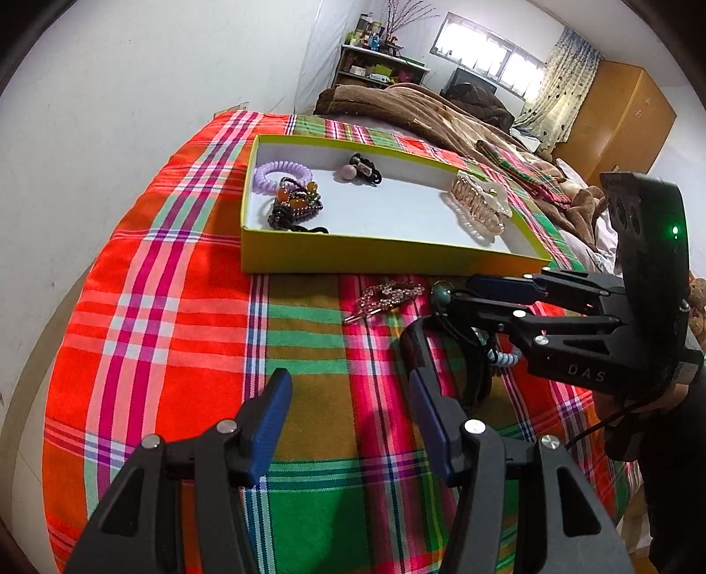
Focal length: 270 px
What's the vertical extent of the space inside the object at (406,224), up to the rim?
0.030 metres
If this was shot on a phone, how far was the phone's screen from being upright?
48°
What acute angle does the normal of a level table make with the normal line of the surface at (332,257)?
89°
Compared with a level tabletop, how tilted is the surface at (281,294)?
0°
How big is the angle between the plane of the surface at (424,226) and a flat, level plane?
2°
